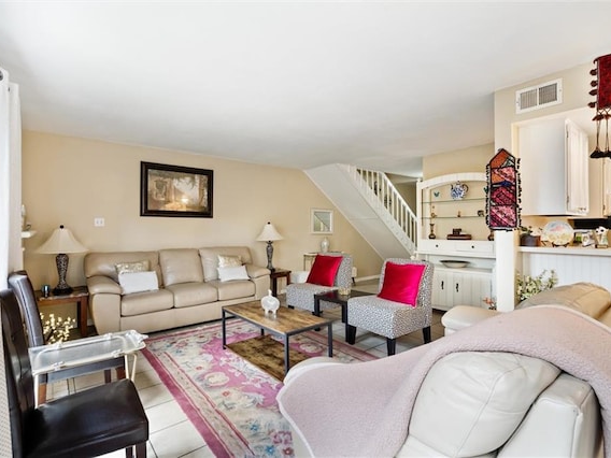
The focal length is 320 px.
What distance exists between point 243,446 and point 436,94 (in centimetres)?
309

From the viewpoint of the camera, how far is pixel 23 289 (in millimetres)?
1900

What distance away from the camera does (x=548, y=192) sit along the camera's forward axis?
9.12 ft

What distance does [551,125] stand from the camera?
2.72m

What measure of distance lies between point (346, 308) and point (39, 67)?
3343 millimetres

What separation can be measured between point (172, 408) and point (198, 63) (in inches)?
97.0

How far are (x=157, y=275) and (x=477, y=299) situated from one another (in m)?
4.36

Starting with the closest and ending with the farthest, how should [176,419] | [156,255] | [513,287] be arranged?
[176,419], [513,287], [156,255]

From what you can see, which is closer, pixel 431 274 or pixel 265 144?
pixel 431 274

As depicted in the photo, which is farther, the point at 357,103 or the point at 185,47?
the point at 357,103

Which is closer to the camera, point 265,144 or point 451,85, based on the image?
point 451,85

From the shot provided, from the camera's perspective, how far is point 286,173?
620cm

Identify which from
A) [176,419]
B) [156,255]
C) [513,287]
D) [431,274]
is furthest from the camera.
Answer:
[156,255]

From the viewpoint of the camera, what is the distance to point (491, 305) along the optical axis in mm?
3043

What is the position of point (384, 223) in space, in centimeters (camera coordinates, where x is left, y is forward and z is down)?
(-157, 633, -12)

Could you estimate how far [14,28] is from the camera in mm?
1822

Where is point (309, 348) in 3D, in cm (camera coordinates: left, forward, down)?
(-4, 325, 123)

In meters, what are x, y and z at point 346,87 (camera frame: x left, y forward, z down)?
(-0.35, 2.70, -1.21)

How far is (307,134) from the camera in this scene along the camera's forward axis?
13.2ft

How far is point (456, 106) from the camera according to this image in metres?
3.19

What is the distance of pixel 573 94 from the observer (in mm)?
2437

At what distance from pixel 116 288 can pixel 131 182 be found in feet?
5.58

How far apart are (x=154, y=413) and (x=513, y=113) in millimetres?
3643
